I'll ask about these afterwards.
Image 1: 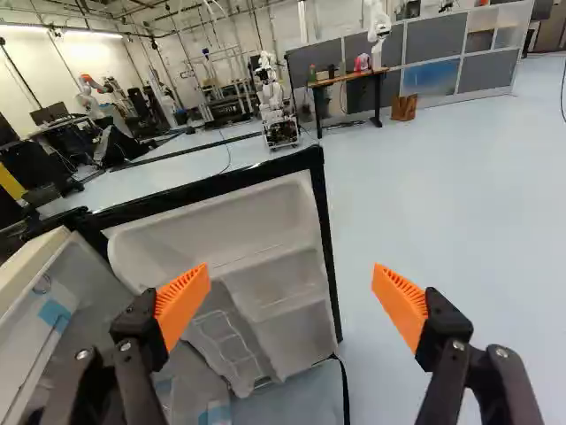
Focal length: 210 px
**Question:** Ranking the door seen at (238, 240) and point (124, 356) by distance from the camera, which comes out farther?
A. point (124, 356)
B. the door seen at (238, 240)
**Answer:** B

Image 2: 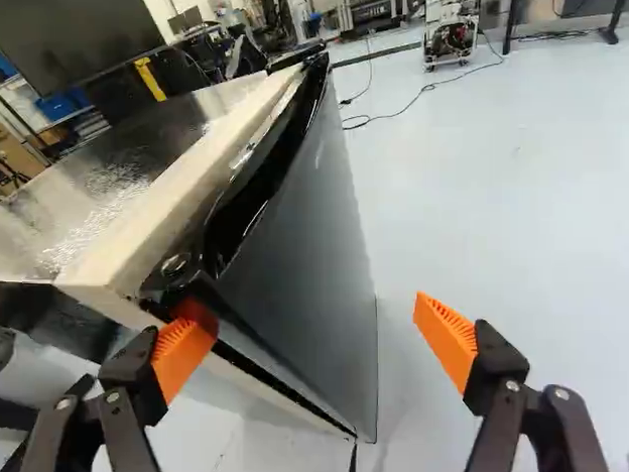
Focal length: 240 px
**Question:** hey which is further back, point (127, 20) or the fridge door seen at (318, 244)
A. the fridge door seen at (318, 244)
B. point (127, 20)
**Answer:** B

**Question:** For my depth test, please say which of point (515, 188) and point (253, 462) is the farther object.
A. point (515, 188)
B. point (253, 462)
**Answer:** A

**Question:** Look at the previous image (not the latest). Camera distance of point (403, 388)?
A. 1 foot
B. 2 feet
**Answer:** B

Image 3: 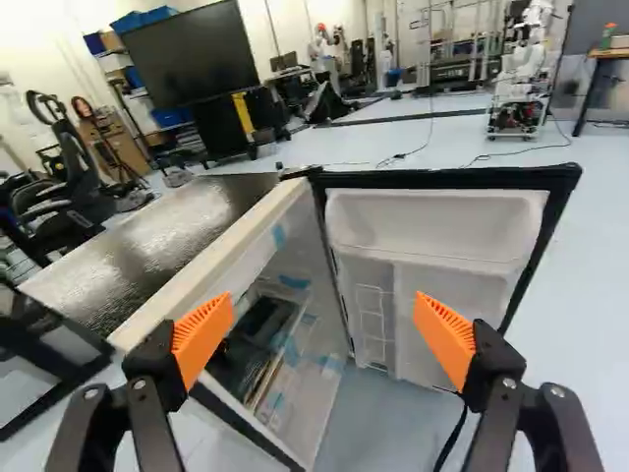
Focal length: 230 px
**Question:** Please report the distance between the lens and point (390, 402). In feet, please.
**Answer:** 3 feet

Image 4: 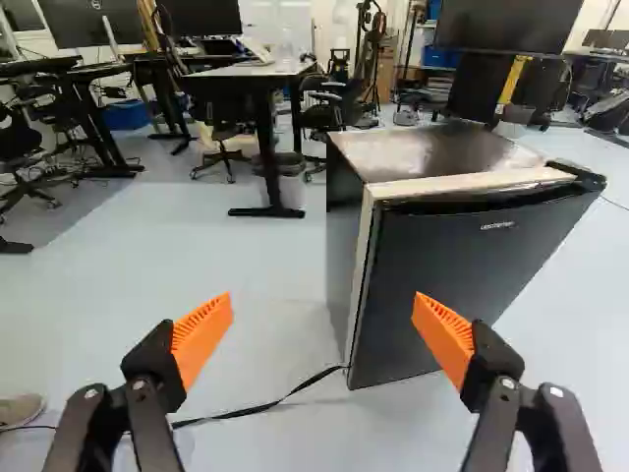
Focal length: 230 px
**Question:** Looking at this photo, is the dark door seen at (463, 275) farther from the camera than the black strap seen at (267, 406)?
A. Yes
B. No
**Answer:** B

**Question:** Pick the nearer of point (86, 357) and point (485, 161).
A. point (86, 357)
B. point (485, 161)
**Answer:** B

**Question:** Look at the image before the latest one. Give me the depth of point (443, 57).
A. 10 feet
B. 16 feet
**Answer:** B

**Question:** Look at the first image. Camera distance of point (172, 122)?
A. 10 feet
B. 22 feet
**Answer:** B

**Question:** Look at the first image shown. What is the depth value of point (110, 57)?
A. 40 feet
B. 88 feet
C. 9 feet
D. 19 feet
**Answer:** D

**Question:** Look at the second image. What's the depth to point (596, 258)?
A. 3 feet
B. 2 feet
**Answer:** A

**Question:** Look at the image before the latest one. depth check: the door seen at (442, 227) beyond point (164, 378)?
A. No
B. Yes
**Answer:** B

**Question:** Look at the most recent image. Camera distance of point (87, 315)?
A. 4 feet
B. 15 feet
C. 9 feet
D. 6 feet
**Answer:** A

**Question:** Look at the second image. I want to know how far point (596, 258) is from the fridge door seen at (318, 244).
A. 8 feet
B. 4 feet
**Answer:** B

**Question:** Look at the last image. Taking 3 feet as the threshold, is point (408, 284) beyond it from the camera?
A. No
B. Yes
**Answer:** A

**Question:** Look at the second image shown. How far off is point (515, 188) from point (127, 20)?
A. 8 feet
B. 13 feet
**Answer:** B

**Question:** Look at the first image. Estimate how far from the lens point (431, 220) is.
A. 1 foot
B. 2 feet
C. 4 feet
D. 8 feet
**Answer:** C

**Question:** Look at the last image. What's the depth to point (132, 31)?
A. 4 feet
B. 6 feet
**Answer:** B

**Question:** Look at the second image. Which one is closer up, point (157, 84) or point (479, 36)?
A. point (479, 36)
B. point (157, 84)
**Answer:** A

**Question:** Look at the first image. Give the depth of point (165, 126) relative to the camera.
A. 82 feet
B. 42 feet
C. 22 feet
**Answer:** C

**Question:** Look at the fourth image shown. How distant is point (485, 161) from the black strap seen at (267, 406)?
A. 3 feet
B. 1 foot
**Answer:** A

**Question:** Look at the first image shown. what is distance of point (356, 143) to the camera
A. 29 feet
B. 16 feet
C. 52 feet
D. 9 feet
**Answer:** D

